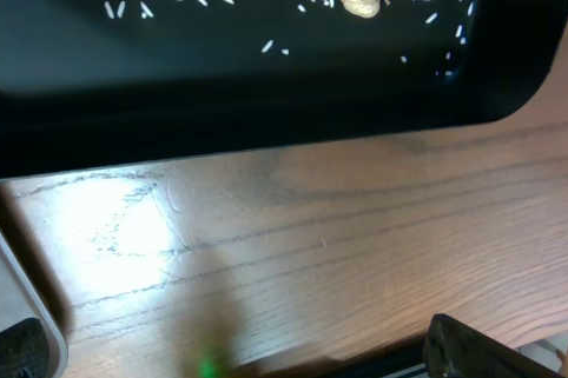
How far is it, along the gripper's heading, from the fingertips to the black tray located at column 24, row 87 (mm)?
104 millimetres
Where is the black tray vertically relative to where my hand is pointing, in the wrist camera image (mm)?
Up 51 millimetres
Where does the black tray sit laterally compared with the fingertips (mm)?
Left 92 millimetres
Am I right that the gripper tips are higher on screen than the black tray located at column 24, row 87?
No
